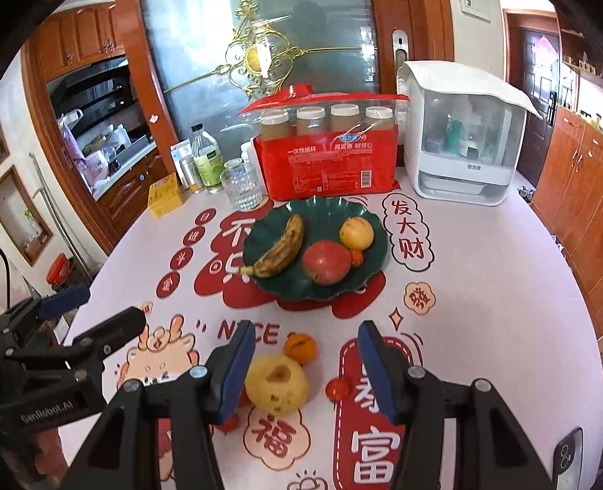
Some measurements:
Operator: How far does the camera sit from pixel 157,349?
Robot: Around 12.0 in
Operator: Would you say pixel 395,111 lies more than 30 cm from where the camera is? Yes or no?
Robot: Yes
